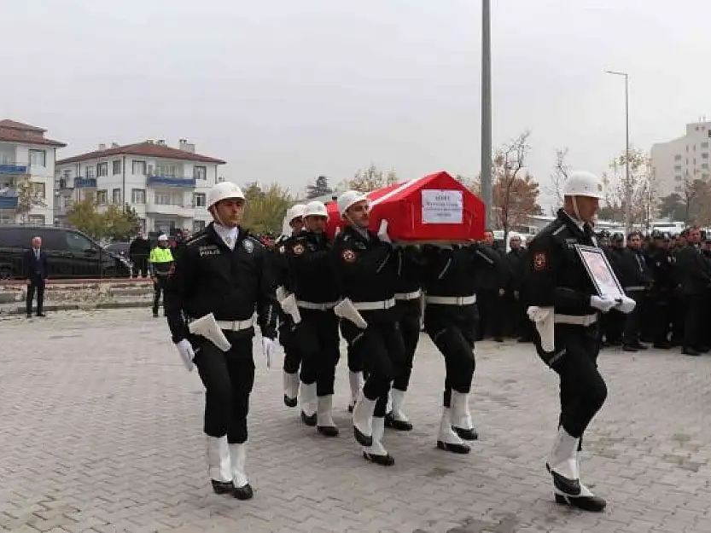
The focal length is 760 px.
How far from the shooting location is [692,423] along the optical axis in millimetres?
7229

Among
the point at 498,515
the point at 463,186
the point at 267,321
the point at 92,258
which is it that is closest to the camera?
the point at 498,515

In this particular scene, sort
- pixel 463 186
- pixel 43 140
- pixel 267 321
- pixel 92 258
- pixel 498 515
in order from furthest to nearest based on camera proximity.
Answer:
1. pixel 43 140
2. pixel 92 258
3. pixel 463 186
4. pixel 267 321
5. pixel 498 515

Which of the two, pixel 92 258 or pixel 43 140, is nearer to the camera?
pixel 92 258

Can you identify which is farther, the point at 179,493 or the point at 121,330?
the point at 121,330

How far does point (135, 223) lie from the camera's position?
59.9 metres

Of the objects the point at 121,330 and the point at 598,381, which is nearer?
the point at 598,381

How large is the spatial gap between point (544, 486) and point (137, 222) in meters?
60.2

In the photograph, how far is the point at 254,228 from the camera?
198 ft

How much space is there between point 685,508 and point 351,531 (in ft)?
7.30

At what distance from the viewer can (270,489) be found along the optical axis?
5454mm

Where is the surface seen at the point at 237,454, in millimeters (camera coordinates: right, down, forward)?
(-834, 1340, 5418)

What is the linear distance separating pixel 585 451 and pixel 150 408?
4.56 meters

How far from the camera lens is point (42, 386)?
960 cm

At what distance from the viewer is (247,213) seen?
59.2 meters

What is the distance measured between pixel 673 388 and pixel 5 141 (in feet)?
216

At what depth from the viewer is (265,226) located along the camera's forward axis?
203 ft

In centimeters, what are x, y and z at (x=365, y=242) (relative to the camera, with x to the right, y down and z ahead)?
(9, -20, 623)

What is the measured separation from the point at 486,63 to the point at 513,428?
33.3 feet

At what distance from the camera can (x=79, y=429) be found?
732 cm

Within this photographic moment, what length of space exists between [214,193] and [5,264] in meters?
18.4

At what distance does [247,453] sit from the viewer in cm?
636

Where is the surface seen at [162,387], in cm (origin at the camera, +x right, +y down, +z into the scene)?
(-237, 150, 945)
